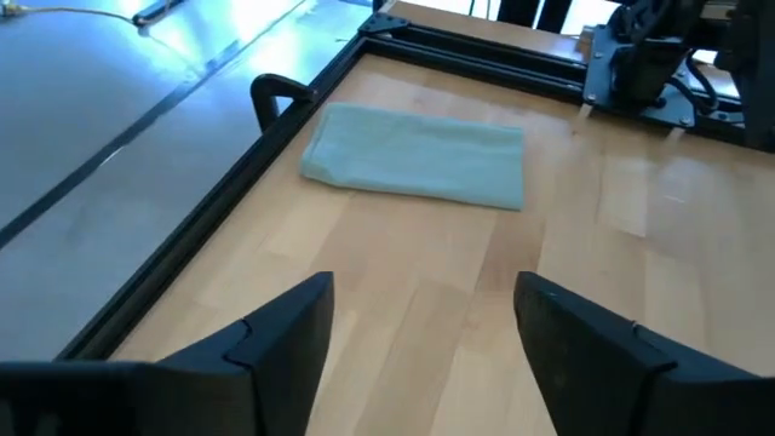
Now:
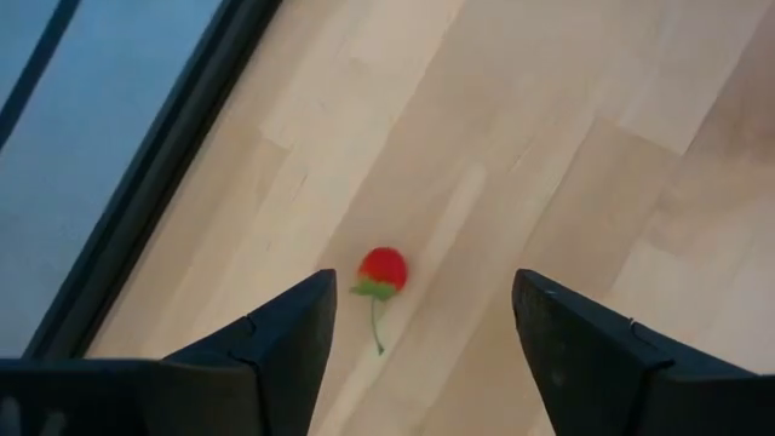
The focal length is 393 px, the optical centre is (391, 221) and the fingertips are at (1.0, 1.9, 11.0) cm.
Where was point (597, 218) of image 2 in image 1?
[430, 336]
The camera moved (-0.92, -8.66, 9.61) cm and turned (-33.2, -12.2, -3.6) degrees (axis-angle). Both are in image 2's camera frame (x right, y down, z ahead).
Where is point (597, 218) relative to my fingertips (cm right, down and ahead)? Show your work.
Match in image 1: (430, 336)
Lens distortion: small
Without the rotation = (430, 336) rotated by (33.2, 12.2, 3.6) degrees = (520, 106)
Shift in y = 106 - 218 = -112 px
Pixels from centre = 106 - 221 = -115 px
Depth = (focal length * move down - pixels from centre * move ahead) / shift = (393 * (-8.66) - (-115) * 9.61) / (-112) = (-3403.38 - (-1105.15)) / (-112) = -2298.23 / (-112) = 20.5 cm
Right of the camera = (x - centre x) * depth / focal length = (597 - 391) * 20.5 / 393 = 10.7 cm
Down from the camera = (y - centre y) * depth / focal length = (218 - 221) * 20.5 / 393 = -0.2 cm
From the fingertips = (right, down, depth) - fingertips = (10.7, -0.2, 20.5) - (1.0, 1.9, 11.0) = (9.7, -2.1, 9.5) cm
Would the fingertips close on that exact spot? no
